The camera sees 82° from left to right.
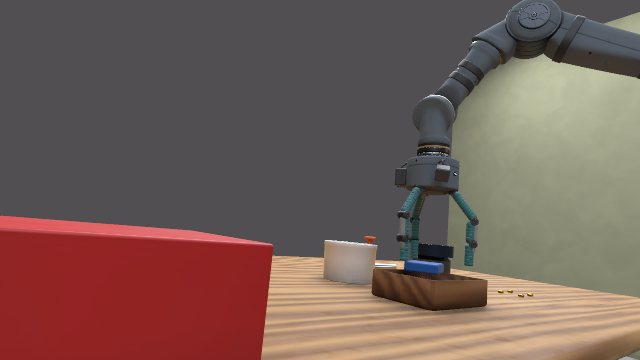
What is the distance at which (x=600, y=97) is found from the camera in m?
4.127

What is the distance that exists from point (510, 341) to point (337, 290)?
0.305 meters

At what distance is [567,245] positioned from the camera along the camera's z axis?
4.151 metres

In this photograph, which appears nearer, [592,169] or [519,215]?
[592,169]

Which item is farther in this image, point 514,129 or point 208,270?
point 514,129

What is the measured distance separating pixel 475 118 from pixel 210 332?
570.9cm

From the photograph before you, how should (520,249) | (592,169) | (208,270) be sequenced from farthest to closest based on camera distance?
1. (520,249)
2. (592,169)
3. (208,270)

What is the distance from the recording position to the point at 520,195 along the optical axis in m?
4.646

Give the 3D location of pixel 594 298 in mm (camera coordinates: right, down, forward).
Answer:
(689, 298, 919)

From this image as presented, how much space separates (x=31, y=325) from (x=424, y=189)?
2.073 ft

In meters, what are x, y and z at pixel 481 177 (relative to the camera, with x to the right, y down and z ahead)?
(2.251, -0.035, 5.101)

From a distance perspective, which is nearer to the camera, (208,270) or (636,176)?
(208,270)

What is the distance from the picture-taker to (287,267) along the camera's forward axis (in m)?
0.958

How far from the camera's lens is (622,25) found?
13.356ft

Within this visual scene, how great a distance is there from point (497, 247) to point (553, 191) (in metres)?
0.970

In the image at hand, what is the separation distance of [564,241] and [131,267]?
4.981 meters

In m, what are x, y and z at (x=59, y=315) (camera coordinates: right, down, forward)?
(-0.111, 0.058, 0.155)

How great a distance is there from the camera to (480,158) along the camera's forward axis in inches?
203.07

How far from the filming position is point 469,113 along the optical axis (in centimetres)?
541.0

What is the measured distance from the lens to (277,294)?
0.556 metres

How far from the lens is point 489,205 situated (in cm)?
494.6

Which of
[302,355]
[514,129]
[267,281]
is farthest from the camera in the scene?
[514,129]

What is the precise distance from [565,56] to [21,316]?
82.2 cm
